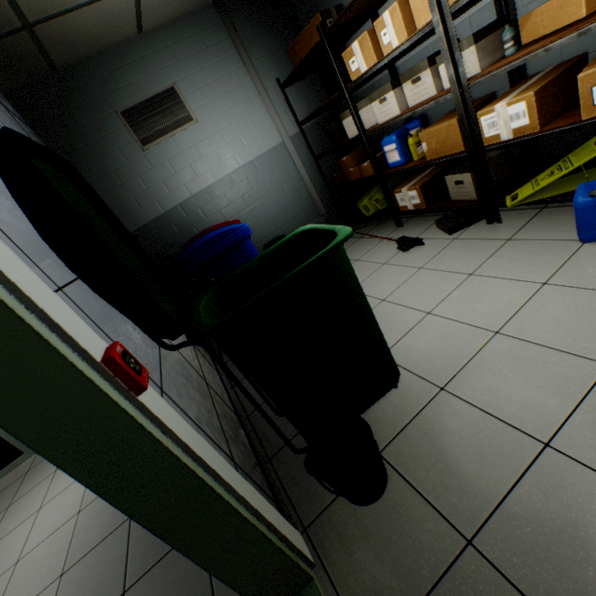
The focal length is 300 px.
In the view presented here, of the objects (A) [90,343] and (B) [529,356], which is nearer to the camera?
(A) [90,343]

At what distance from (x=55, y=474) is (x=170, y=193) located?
3367 mm

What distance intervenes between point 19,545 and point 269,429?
2381 millimetres

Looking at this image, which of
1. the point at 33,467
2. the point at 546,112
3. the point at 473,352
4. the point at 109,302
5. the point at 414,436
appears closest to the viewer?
the point at 109,302

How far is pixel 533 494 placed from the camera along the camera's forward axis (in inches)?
43.8

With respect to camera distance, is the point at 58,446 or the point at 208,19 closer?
the point at 58,446

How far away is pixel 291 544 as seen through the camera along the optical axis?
120cm

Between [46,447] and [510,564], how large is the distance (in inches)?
57.3

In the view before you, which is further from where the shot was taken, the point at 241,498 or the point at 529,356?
the point at 529,356

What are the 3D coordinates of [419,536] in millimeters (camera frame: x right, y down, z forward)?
(481, 945, 1179)

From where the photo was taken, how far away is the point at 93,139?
11.1ft

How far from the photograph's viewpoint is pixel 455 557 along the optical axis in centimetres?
108

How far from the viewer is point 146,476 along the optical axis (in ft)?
2.79

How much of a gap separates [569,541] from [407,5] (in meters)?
3.44

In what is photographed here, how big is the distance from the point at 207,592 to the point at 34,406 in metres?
1.35

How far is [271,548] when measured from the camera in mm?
1094

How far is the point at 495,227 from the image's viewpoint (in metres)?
2.70

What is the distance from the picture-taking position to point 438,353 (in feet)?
6.14

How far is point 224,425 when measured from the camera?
167cm

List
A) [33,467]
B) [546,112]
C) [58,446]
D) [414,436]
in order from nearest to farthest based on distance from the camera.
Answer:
[58,446] → [414,436] → [546,112] → [33,467]

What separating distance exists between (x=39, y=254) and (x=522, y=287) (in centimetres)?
254

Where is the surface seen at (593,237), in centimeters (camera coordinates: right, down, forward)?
(191, -39, 193)

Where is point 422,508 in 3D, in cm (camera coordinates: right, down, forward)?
(52, 88, 125)
